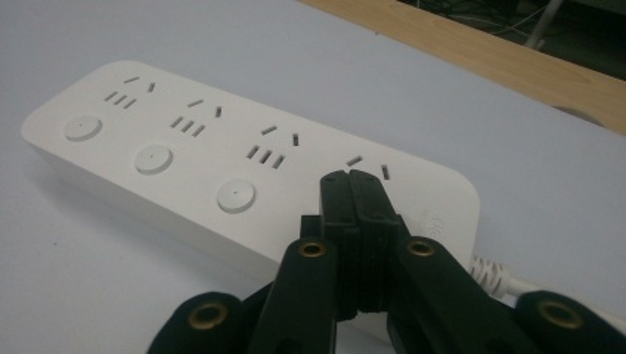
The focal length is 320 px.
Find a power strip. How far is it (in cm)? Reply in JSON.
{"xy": [210, 162], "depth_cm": 13.2}
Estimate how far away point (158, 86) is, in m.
0.161
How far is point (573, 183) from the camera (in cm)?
16.4
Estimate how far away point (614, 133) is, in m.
0.184
